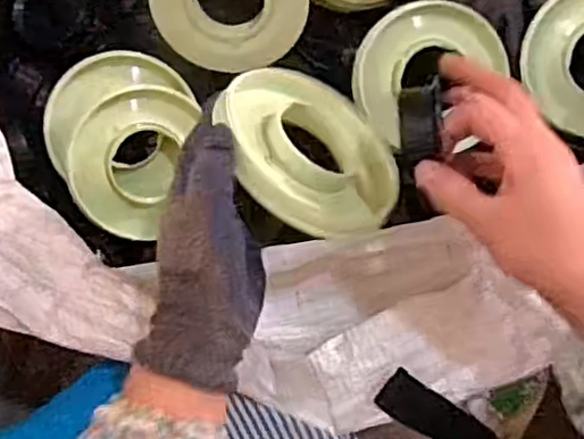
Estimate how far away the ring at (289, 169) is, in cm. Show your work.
Opposite edges: (235, 77), (374, 233)
Physical size ~ 13.5 cm
Size in pixels = sqrt((374 - 235)**2 + (233 - 77)**2) = 209 px
Focal length ~ 730 px
Depth = focal length * physical size / size in pixels = 730 * 13.5 / 209 = 47.2 cm
